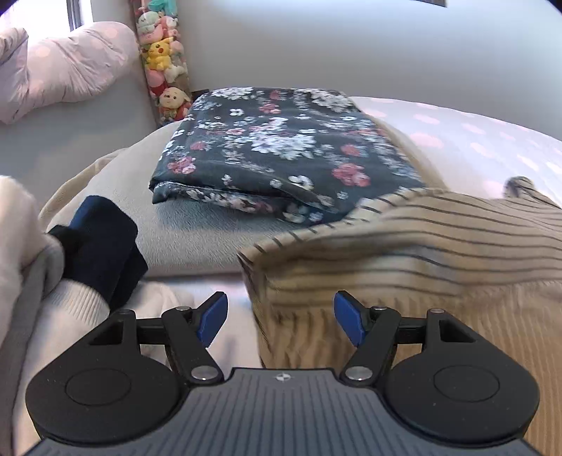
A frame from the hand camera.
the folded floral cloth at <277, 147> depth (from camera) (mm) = 231
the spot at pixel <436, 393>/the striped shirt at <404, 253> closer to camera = spot at pixel <436, 393>
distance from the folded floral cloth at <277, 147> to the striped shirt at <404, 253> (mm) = 144
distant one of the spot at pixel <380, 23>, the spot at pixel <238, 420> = spot at pixel <380, 23>
